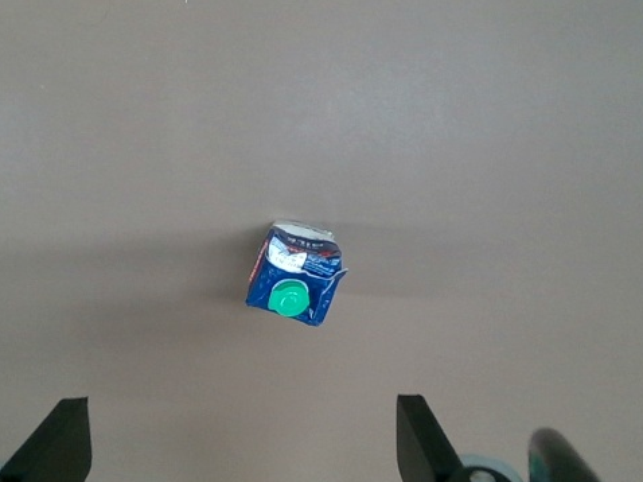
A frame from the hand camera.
How far ahead of your fingertips is the green cap, counting only the way the gripper faces? Measure in inches. Roughly is fine.
~11 in

Need to know: does aligning with the green cap require a leftward move of the jaws?
no

